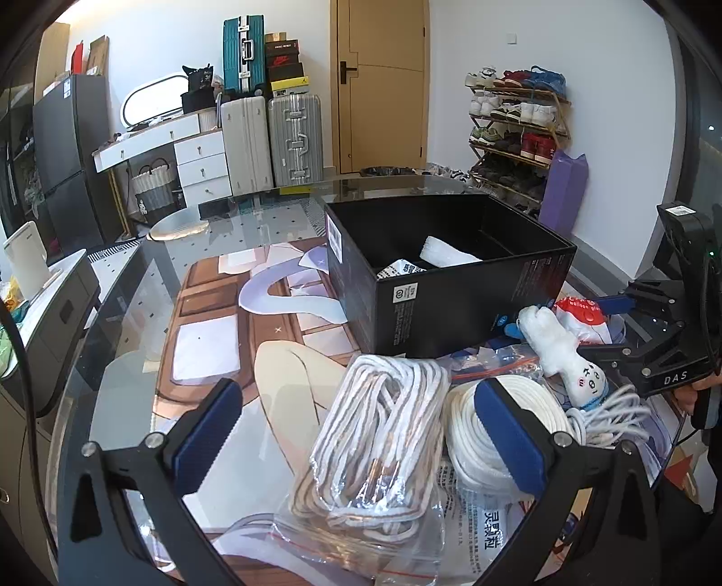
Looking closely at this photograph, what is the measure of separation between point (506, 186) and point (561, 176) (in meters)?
0.429

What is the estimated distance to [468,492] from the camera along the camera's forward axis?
0.323 ft

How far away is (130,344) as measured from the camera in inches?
7.29

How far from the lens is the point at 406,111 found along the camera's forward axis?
2.085 m

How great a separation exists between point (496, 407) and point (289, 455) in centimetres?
10.6

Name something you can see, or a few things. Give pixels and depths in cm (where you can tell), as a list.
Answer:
- bagged striped rope (379, 451)
- white coil (465, 433): 11.2 cm

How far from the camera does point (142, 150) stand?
1.183 meters

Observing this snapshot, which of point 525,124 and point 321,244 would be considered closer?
point 321,244

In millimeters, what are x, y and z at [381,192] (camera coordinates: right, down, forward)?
(44, -211, 515)

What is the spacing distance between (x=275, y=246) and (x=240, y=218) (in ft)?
0.482

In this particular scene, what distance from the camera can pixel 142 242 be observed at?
36.4 centimetres

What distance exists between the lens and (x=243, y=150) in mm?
1487

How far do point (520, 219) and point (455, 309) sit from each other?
13.8 centimetres

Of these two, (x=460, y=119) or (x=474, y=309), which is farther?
(x=460, y=119)

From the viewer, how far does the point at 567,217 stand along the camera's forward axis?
3.808 feet

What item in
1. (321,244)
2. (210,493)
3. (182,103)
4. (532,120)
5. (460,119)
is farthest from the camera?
(460,119)

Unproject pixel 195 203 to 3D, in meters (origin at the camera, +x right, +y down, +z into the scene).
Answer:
(-1.121, -0.663, 1.575)

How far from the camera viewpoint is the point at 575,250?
6.69 inches
